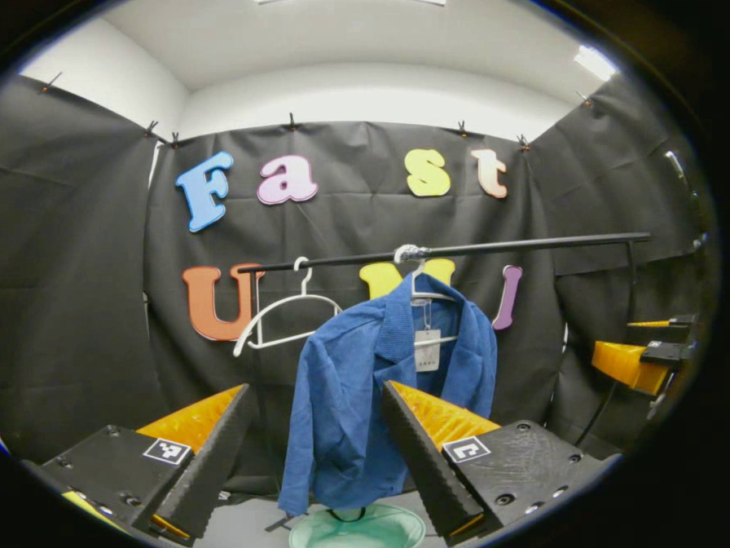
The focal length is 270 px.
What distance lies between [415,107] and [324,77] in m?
0.848

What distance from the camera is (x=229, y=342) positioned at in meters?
0.740

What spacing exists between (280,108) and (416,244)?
127.6 cm

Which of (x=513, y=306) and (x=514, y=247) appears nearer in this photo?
(x=514, y=247)

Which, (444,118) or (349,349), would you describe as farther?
(444,118)

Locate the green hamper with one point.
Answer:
(358, 533)

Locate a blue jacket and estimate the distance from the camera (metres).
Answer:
[369, 400], 0.359 metres

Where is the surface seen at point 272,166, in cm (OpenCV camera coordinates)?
(-31.4, -43.8, 81.2)

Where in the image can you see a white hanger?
(435,295)

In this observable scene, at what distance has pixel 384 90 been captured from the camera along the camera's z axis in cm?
111.7

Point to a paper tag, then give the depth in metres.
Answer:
[427, 351], 0.440 metres

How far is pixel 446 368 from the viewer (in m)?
0.443

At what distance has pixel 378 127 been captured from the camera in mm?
897

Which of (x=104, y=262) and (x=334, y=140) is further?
(x=334, y=140)

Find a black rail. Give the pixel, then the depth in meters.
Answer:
(491, 249), 0.358 meters

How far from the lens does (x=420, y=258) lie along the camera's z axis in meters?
0.422

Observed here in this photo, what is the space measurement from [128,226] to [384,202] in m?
0.895

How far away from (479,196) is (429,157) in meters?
0.257

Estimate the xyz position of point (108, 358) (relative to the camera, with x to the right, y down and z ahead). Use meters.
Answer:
(-0.735, 0.292, 0.442)

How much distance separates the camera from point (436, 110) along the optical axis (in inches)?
38.90

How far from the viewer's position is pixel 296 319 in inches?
30.98

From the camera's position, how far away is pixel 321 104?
1265 millimetres
